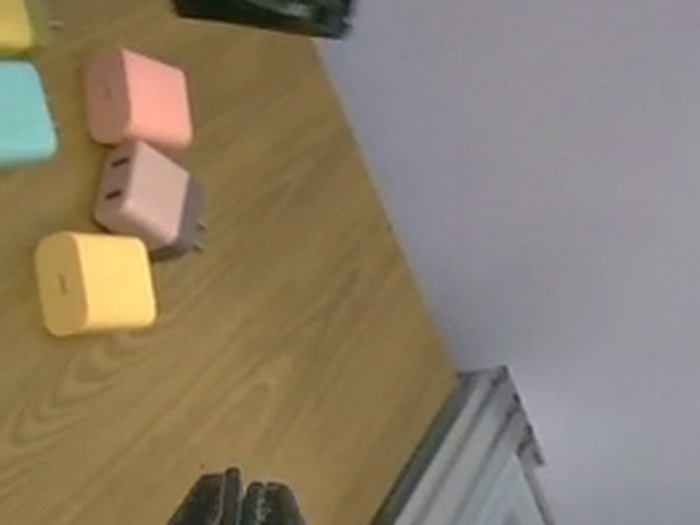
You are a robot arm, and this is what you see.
In camera coordinates, the small pink block near 133,91 has a depth of 0.476 m.
The estimated width of the small pink block near 133,91 is 0.048 m.
